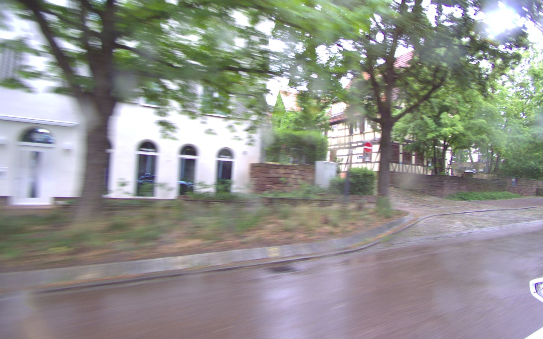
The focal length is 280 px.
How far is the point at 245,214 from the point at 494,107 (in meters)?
18.4

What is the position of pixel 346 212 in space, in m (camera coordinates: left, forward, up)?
(-2.00, 7.66, -1.07)

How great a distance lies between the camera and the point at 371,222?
295 inches

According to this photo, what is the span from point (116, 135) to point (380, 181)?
34.6ft

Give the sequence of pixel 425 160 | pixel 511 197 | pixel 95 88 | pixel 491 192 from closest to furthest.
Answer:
1. pixel 95 88
2. pixel 511 197
3. pixel 491 192
4. pixel 425 160

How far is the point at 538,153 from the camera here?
24954 mm

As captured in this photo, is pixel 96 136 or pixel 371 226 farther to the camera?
pixel 371 226

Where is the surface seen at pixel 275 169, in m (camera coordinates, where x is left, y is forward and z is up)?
(-0.11, 13.15, 0.11)

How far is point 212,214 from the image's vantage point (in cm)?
608

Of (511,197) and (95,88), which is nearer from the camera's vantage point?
(95,88)

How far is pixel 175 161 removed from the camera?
495 inches

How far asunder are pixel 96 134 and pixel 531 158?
1285 inches

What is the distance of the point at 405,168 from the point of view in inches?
892

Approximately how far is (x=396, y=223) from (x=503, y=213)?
6.99 metres

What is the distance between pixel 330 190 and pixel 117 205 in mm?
9374

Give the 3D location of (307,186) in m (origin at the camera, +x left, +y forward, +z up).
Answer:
(-1.69, 14.00, -0.75)

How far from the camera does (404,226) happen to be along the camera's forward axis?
8197 millimetres

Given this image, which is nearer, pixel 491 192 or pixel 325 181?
pixel 325 181

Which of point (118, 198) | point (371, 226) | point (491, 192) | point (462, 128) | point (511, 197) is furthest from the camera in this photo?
point (491, 192)

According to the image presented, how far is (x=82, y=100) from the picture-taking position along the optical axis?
227 inches

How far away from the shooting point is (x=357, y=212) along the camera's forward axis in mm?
8076

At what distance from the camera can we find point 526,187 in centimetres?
2322

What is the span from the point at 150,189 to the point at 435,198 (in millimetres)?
15890
